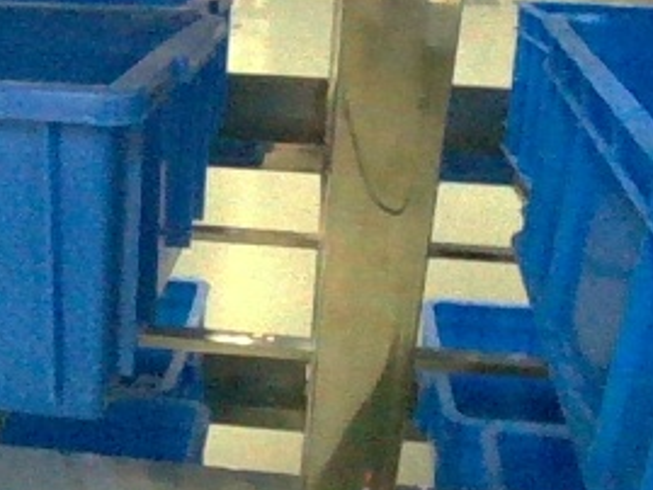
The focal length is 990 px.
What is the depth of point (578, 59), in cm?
56.1
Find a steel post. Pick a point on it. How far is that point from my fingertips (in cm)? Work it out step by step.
Where the fingertips would meet: at (321, 453), depth ≈ 10.0 cm
Steel post: at (392, 183), depth ≈ 34.9 cm
Ahead = object depth - fingertip depth = 34.9 - 10.0 = 24.9 cm
Right of the fingertips ≈ 4.7 cm
Down from the fingertips ≈ -4.0 cm
Straight-line distance = √(ahead² + right² + down²) = √(24.9² + 4.7² + (-4.0)²) = 25.7 cm
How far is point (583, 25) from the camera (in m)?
0.658
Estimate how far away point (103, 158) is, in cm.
45.3
